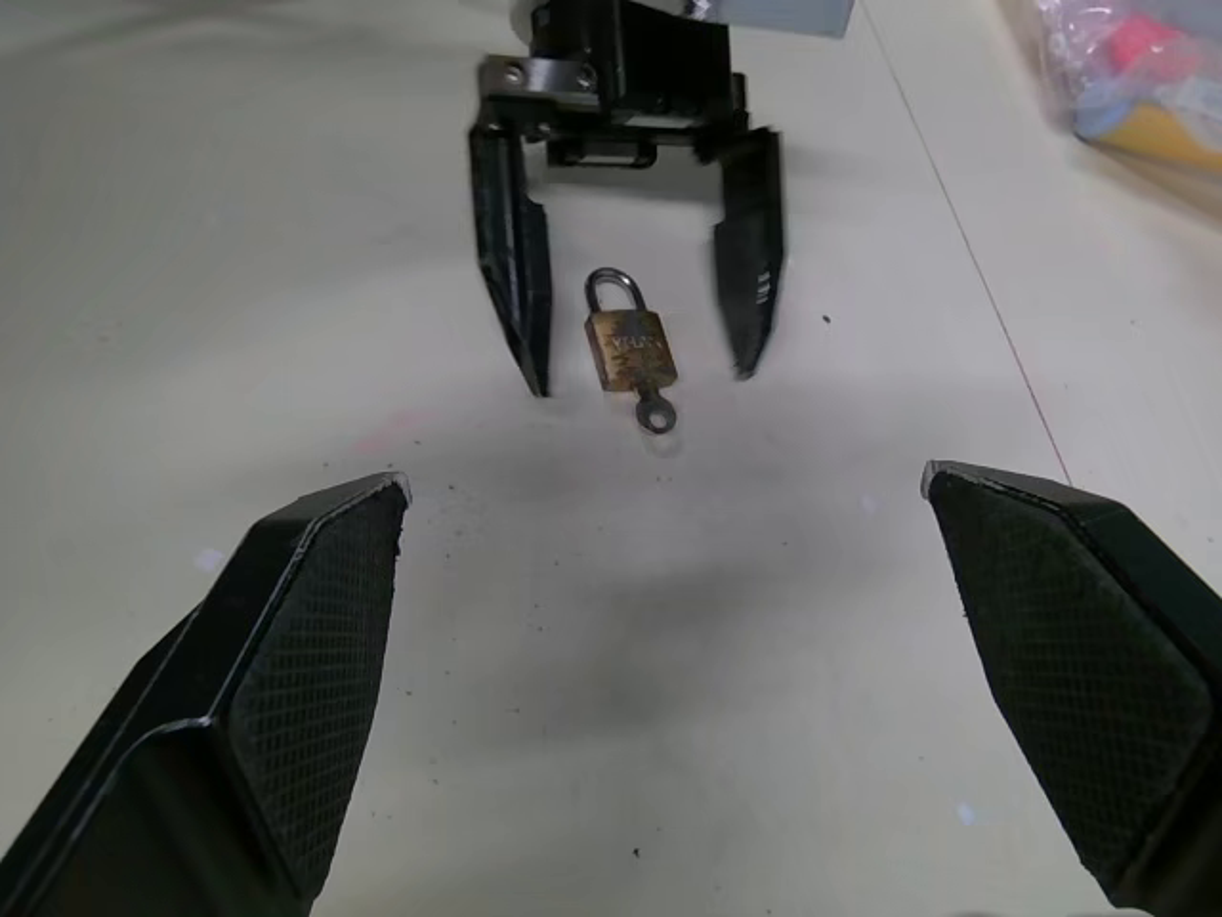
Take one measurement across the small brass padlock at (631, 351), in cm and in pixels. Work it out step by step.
Actual span ≈ 2.3 cm
Opposite edges: (596, 361), (668, 341)
Apparent span = sqrt((668 - 596)^2 + (361 - 341)^2) = 75 px
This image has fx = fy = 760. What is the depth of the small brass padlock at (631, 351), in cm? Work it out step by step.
Distance = focal length * actual span / apparent span = 760 * 2.3 / 75 = 23.3 cm
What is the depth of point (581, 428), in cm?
21.6
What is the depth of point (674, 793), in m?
0.176
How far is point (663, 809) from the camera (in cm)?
17.3
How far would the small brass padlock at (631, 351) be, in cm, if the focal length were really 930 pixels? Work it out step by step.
Distance = focal length * actual span / apparent span = 930 * 2.3 / 75 = 28.5 cm
